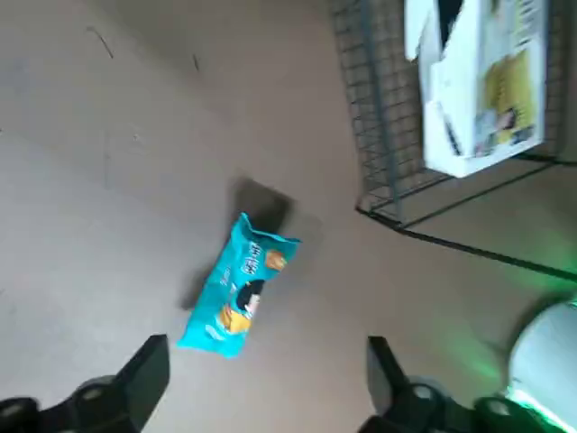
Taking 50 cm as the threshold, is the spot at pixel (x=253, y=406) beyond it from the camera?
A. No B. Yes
A
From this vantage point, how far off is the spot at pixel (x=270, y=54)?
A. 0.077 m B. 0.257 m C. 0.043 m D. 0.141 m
B
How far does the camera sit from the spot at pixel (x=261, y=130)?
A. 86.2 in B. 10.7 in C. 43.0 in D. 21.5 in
B
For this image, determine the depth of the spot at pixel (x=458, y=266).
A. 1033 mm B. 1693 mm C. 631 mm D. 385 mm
D
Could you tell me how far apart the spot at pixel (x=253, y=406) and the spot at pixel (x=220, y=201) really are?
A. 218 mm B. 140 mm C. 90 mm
A
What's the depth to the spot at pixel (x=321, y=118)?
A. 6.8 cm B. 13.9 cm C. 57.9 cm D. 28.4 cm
D
